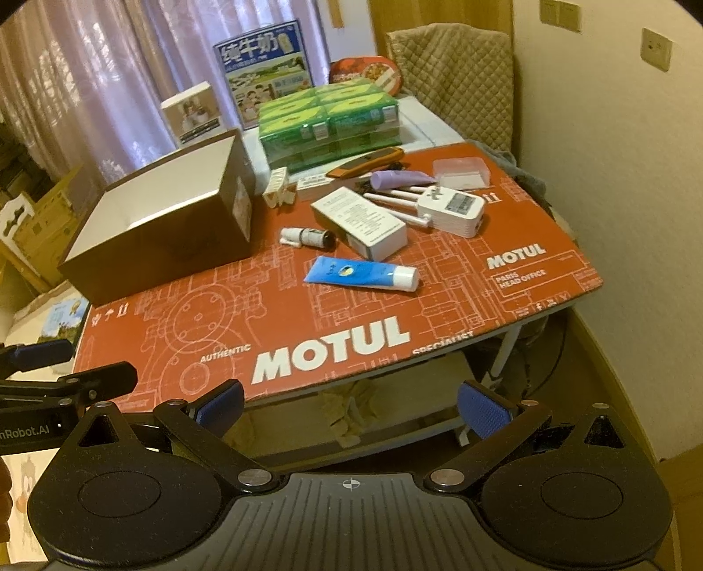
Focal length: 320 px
Comparing how far point (383, 288) and point (209, 536) are from the camera, the nearer is point (209, 536).
Comparing how far point (481, 167) and point (157, 128) are from the camera, the nearer is point (481, 167).
Comparing how far point (292, 231) and point (231, 351) are from the camera, the nearer is point (231, 351).
Relative to the camera, point (223, 152) sits at a depth of 56.0 centimeters.
Taking depth into account, point (223, 152) and point (292, 231) are 27.0 centimeters apart.
